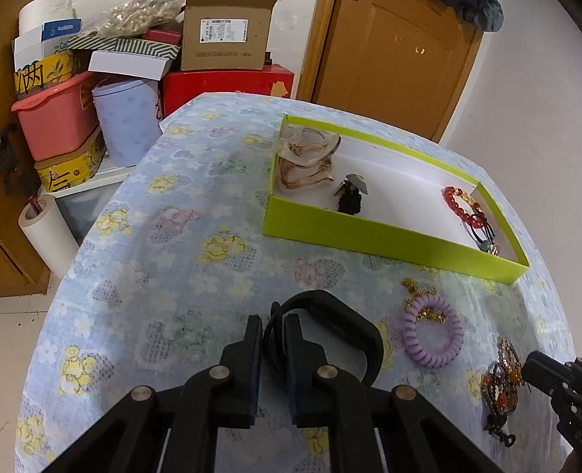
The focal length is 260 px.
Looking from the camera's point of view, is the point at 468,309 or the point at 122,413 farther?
the point at 468,309

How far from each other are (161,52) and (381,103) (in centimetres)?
89.8

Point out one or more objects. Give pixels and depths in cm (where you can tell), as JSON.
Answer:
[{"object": "black band", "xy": [334, 324]}, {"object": "green tray", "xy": [392, 241], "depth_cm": 16.7}]

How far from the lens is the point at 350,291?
156 mm

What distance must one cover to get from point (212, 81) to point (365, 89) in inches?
24.94

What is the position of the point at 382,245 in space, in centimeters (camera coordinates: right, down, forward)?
(6.4, 0.5, 17.1)

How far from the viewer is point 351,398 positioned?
0.207 ft

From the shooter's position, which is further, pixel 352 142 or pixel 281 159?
pixel 352 142

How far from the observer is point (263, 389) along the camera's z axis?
4.19 inches

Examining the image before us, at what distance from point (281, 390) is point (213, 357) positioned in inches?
1.48

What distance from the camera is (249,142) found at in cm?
26.1

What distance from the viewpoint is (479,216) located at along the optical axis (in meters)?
0.259

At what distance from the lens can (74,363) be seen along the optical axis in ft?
0.282

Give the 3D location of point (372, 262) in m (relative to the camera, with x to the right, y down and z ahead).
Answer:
(0.059, 0.018, 0.176)

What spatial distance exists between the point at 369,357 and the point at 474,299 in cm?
13.1

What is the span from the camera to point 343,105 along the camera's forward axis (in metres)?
0.950

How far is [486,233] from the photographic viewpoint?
0.248m

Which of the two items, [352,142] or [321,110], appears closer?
[352,142]
